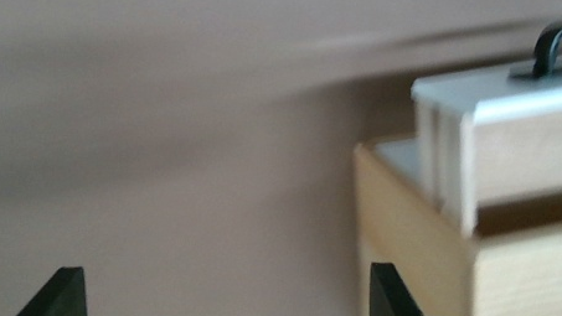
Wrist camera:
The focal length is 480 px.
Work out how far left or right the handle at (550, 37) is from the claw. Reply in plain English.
The left/right displacement of the handle at (550, 37) relative to the tool tip is 20 centimetres right.

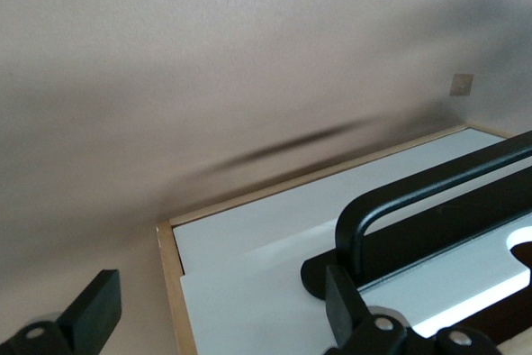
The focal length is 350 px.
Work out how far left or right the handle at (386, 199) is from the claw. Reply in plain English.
The left/right displacement of the handle at (386, 199) relative to the tool tip is 8 centimetres right.

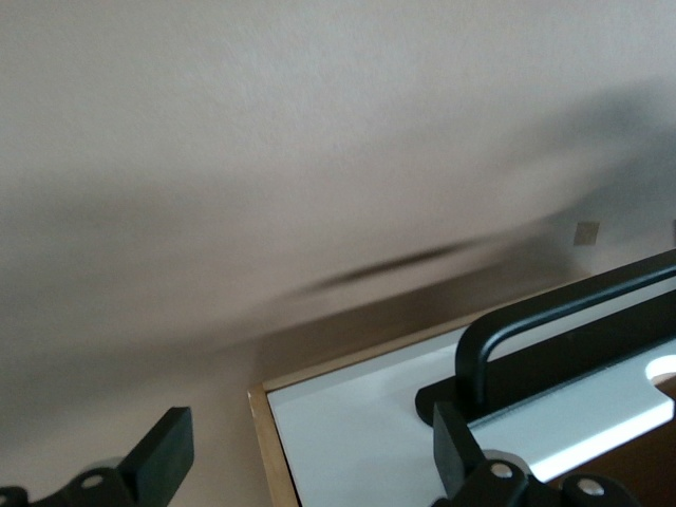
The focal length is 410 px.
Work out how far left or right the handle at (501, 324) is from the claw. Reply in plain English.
The left/right displacement of the handle at (501, 324) relative to the tool tip is 9 centimetres right.

